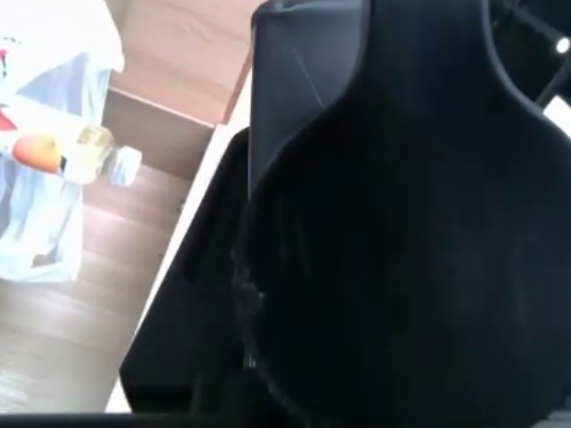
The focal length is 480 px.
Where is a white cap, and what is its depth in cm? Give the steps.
Pixel: (125, 160)
Opposite edges: (118, 184), (130, 148)
Apparent size = √((130 - 118)² + (184 - 148)²) = 38 px
True size ≈ 3.7 cm
Distance from the camera = focal length · true size / apparent size = 480 · 3.7 / 38 = 46.7 cm
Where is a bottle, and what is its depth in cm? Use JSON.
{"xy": [34, 135], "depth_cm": 43.3}
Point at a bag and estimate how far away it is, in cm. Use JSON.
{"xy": [38, 51], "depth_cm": 41.3}
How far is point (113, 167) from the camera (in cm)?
45.7
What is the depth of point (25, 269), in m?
0.535
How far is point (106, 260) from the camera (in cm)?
77.3
